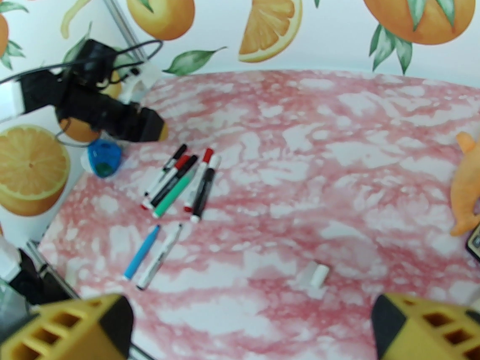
Which image direction, right or left, takes a centred tool toward the slim white pen at pixel (160,256)? Format: JSON
=> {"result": "left"}
Suppose a calibration error shifted a marker from the stubby white plastic cap at pixel (319,275) to the slim white pen at pixel (160,256). In which direction is the shift, left or right? Format: JSON
=> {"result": "left"}
If you swept your gaze across the photo from one side edge to the other, which edge, left or right, should you start from to reach the stubby white plastic cap at pixel (319,275) as late as possible? Format: JSON
=> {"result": "left"}
Turning the picture 90 degrees anticlockwise into portrait, which half would hold the slim blue pen at pixel (141,253), the top or bottom? Format: JSON
=> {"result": "bottom"}
